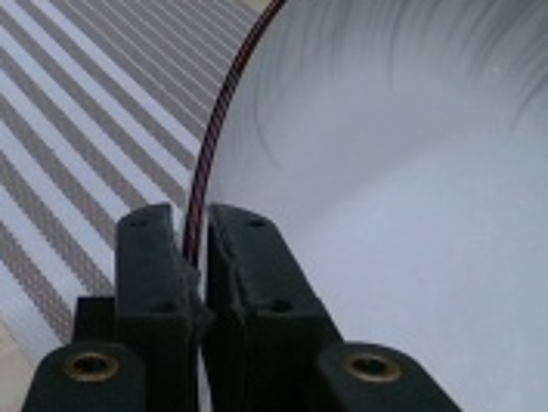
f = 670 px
<question>Are the camera and the spot at [10, 246] less than 400 millimetres apart? Yes or no?</question>
<answer>Yes.</answer>
<question>Is the gap between the camera and the spot at [475, 224] smaller than 110 millimetres? Yes or no?</question>
<answer>No.</answer>
<question>In three-dimensional space, how far apart are the spot at [373, 215] and the spot at [475, 224]? Report lengths in mm. Use a full sentence.</question>
<answer>The spot at [475, 224] lies at a distance from the spot at [373, 215] of about 32 millimetres.</answer>
<question>Guess how far the spot at [425, 168] is from the lens. Report lengths in mm. Use a full sentence.</question>
<answer>The z-distance from the camera to the spot at [425, 168] is 184 millimetres.</answer>
<question>Tell me the distance between the camera and the spot at [373, 215]. Report lengths in mm. Use a full sentence.</question>
<answer>Along the camera's viewing axis, the spot at [373, 215] is 173 millimetres out.</answer>
<question>From the viewpoint of this shot, is the spot at [376, 388] under 150 millimetres away? Yes or no?</question>
<answer>Yes.</answer>
<question>How far is the spot at [54, 376] from where the picture was taken? Report lengths in mm. Use a full sentence.</question>
<answer>The estimated depth of the spot at [54, 376] from the camera is 66 millimetres.</answer>
